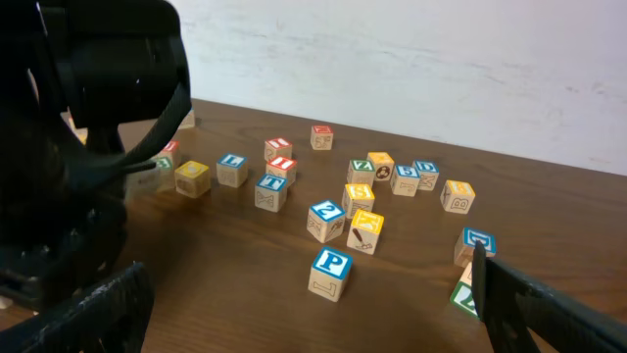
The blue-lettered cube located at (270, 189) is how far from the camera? 36.0 centimeters
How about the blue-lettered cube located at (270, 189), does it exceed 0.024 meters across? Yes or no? yes
